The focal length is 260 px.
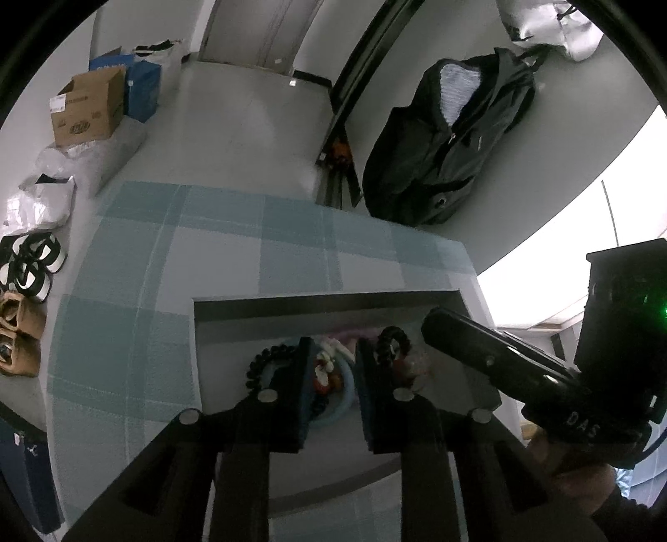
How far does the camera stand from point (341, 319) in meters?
0.161

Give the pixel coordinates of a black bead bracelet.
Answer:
[261, 363]

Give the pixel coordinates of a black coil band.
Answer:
(392, 340)

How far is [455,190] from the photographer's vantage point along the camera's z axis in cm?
40.6

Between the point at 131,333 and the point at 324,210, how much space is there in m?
0.206

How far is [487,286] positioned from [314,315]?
1.546 ft

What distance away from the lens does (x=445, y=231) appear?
1.703 ft

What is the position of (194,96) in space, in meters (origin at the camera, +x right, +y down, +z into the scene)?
(-0.779, -1.057, 0.993)

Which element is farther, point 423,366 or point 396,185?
point 396,185

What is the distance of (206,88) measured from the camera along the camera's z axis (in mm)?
1080

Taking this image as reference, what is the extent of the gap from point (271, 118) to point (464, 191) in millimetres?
1152

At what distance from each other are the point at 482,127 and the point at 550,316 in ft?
3.173

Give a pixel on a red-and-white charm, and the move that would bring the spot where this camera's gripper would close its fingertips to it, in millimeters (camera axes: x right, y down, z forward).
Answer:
(323, 371), offset (-5, 16, 14)

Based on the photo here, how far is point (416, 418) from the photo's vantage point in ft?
0.216

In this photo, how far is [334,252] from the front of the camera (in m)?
0.232

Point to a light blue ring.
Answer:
[344,401]

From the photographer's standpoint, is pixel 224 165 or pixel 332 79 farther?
pixel 332 79

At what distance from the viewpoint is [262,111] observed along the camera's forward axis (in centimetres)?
113.6

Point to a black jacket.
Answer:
(450,138)

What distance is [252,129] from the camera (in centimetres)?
100.6

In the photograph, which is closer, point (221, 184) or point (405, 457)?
point (405, 457)

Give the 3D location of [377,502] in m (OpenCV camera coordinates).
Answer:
(0.031, 0.152, 0.130)

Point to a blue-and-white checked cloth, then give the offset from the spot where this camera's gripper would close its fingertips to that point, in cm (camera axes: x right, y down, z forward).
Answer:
(209, 259), offset (-9.2, -5.4, 4.5)
